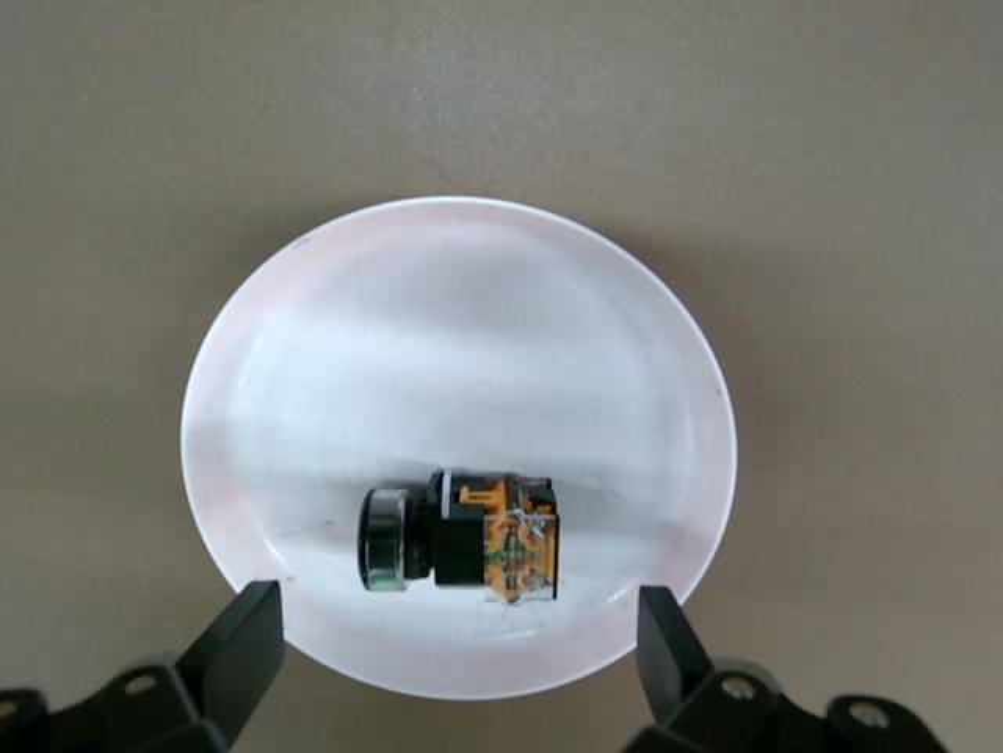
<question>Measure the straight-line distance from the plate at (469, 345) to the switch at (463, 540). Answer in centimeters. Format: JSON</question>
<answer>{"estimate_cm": 6.4}</answer>
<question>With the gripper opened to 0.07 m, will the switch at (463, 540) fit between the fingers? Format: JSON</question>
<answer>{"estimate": true}</answer>
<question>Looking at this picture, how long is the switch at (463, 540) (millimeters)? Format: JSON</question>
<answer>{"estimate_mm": 66}</answer>
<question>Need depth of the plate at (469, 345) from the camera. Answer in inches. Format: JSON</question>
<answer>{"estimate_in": 8.1}</answer>
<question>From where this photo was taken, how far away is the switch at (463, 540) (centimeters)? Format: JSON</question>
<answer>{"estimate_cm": 19.8}</answer>
